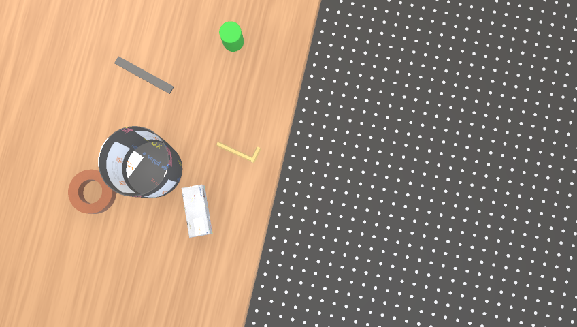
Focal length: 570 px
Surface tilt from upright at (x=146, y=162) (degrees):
90
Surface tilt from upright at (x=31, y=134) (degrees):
90
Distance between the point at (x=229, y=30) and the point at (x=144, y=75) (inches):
5.4
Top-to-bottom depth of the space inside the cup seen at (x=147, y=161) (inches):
3.9
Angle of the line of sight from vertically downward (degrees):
6
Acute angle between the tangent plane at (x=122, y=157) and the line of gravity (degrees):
3
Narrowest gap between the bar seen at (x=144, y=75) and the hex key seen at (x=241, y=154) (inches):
3.7
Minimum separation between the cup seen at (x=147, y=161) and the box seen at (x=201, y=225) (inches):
0.4
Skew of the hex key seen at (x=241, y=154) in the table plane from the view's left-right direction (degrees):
25
